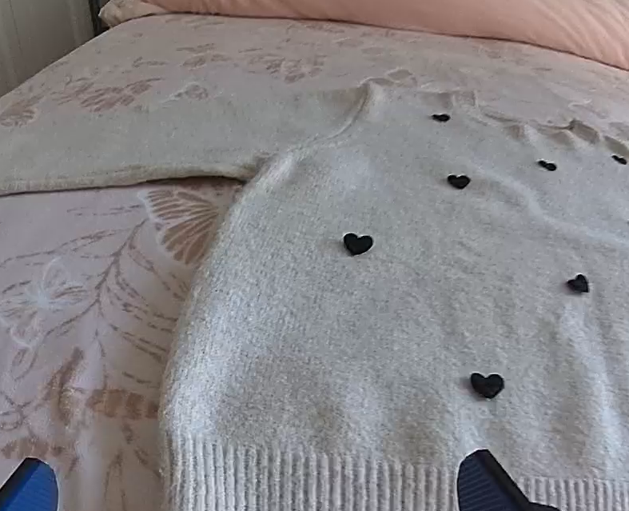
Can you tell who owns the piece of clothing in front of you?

No, I can't tell.

Is pixel (287,296) in front of pixel (175,221), as seen from the camera? Write 1 for yes and 0 for no.

1

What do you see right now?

I see a cream knit sweater with small black hearts laid flat on a pale pink bedspread patterned with butterflies and leaves, with a peach-coloured pillow or cushion behind it and two blue-and-black gripper tips at the bottom edge.

How far from the cream knit sweater seen at (455,306) is pixel (380,486)? No need to be exact.

around 131 mm

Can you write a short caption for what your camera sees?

A cream sweater dotted with black hearts lies spread out on a floral bed.

The cream knit sweater seen at (455,306) or pixel (292,402), which one's closer?

pixel (292,402)

Find how much deeper pixel (70,129) is than pixel (380,486) in this image. No need to be exact.

around 261 mm

